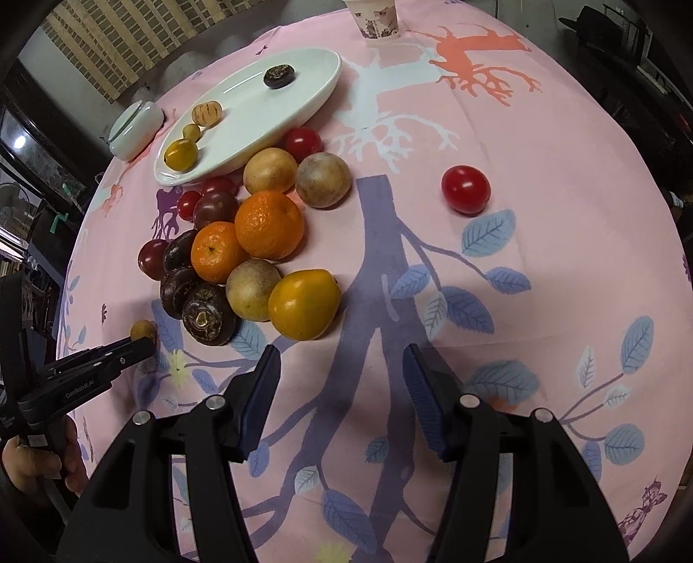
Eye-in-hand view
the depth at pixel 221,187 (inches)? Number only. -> 8.3
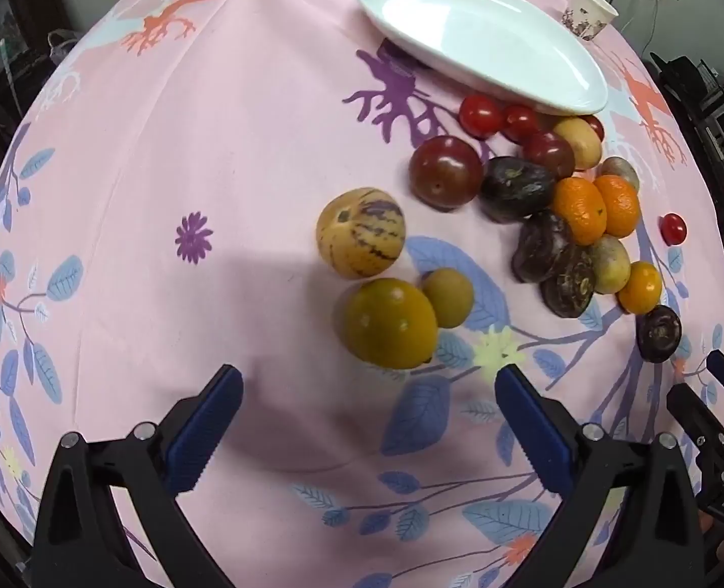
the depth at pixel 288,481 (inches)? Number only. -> 5.2
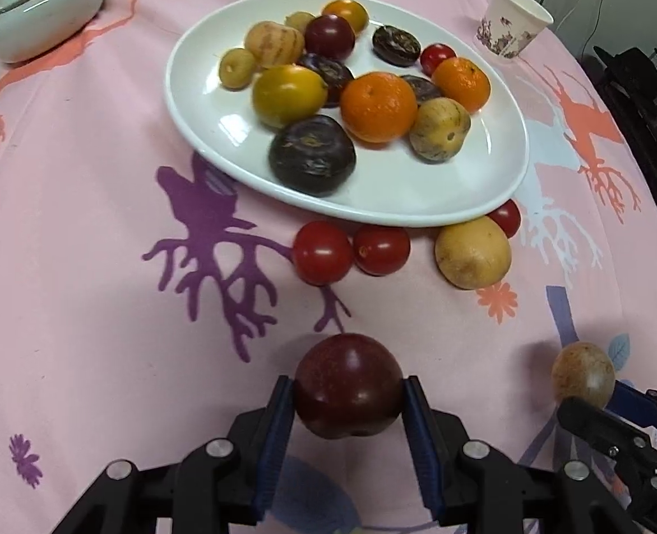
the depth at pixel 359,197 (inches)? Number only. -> 7.4
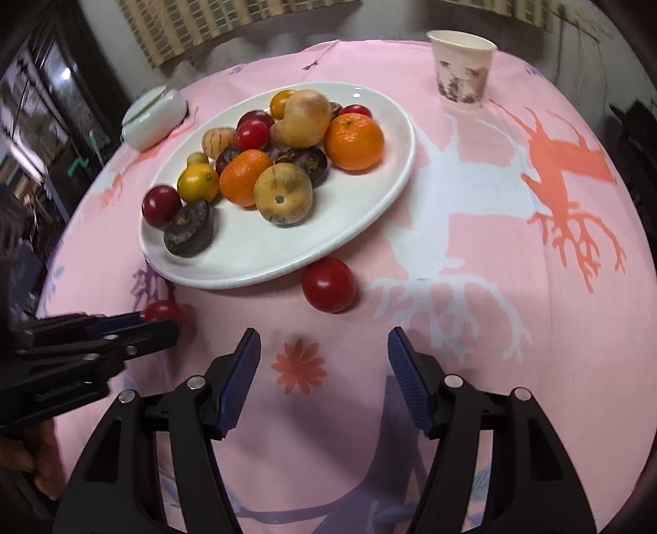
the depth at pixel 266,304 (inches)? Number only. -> 6.3
